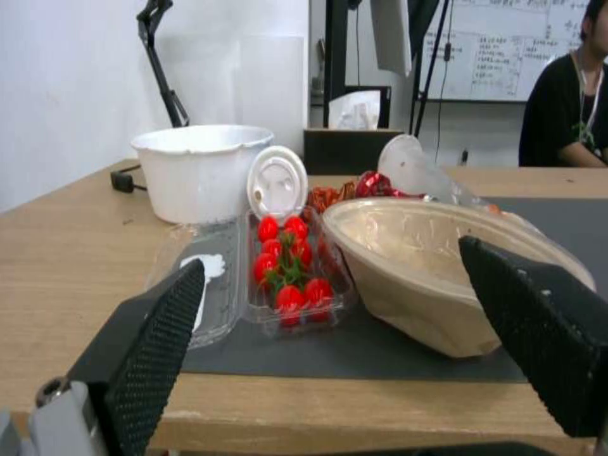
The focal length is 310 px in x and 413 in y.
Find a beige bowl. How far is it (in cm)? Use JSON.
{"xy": [398, 242], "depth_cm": 32.7}
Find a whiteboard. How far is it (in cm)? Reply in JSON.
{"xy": [505, 40], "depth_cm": 237.5}
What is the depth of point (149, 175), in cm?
44.9
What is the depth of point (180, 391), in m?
0.222
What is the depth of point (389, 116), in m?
2.681
